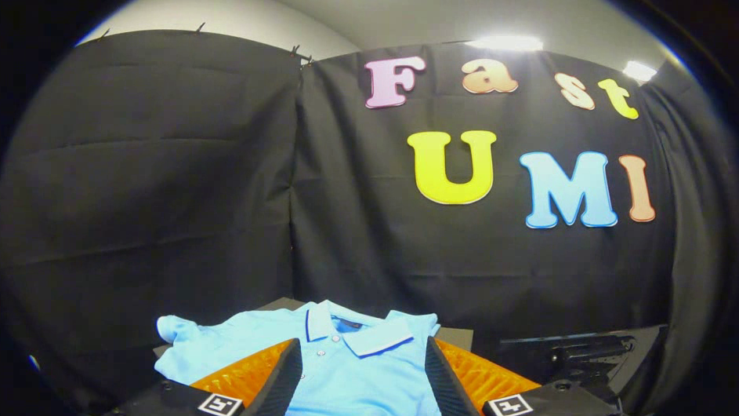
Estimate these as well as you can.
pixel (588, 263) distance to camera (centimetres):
62.9
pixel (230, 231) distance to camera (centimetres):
78.8
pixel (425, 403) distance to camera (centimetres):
15.6
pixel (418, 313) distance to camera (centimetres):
87.0
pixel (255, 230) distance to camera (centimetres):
86.0
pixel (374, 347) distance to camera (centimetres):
26.3
